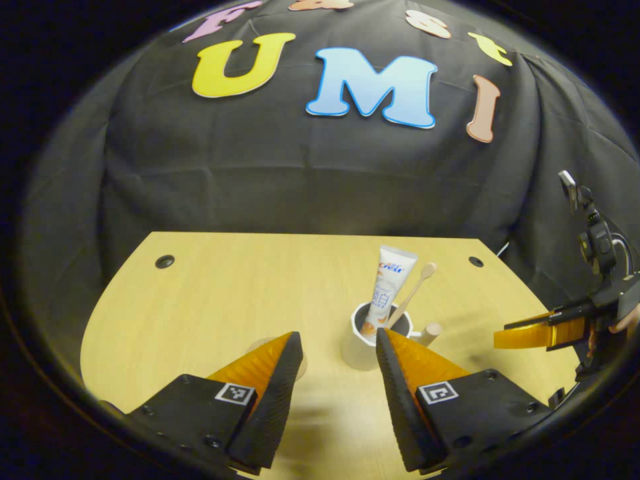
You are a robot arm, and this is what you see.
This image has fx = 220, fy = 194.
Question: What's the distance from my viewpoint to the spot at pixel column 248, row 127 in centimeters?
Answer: 50.5

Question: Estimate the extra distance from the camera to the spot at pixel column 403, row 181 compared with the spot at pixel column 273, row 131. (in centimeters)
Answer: 9.1

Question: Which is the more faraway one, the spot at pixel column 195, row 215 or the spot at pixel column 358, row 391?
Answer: spot at pixel column 195, row 215

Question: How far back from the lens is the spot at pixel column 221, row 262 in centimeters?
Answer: 49.4

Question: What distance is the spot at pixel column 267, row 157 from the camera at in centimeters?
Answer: 55.9

